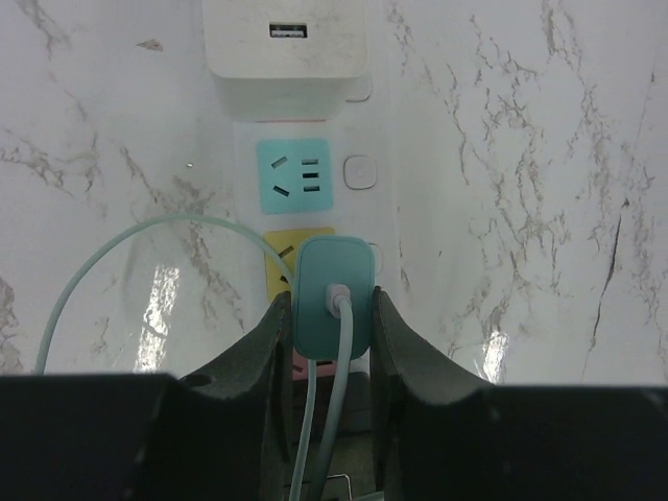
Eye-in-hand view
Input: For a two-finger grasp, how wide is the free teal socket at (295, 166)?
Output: 3.8 centimeters.
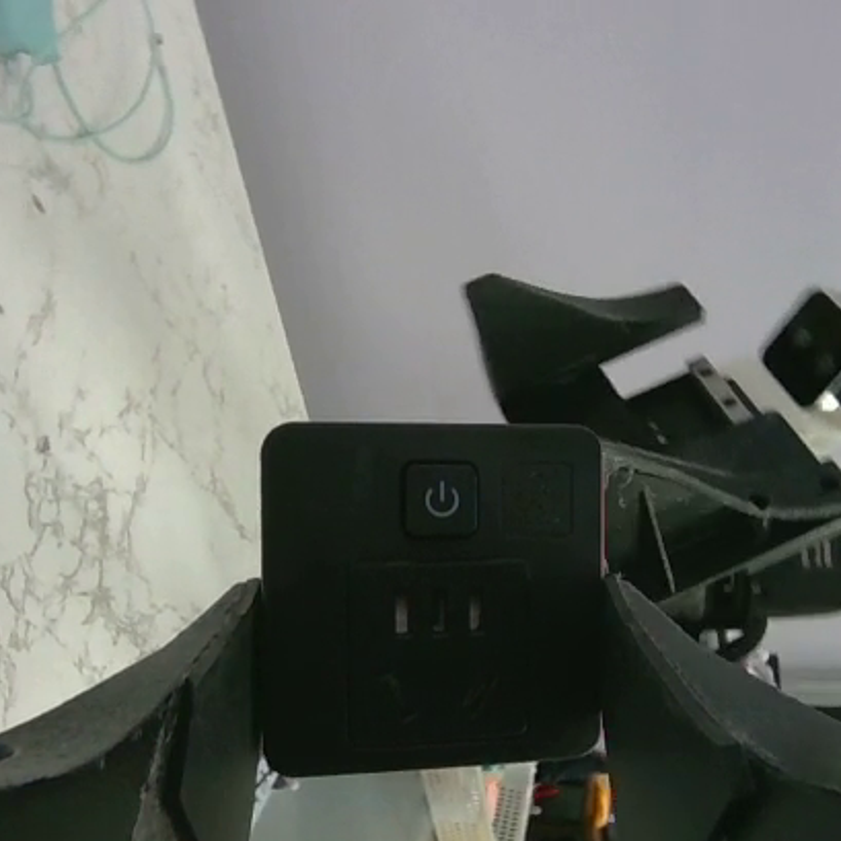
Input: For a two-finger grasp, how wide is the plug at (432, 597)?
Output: 5.5 centimeters.
